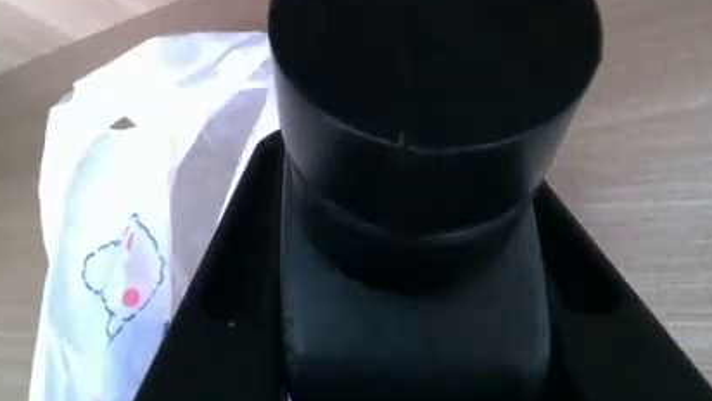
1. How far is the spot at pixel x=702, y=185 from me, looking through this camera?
33.3 cm.
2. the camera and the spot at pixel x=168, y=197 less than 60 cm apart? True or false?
True.
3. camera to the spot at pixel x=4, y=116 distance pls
66.9 cm.
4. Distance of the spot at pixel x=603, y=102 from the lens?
36.6 cm.
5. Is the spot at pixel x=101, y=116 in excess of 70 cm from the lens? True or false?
False.
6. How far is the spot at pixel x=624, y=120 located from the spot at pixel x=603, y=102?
1.7 cm.
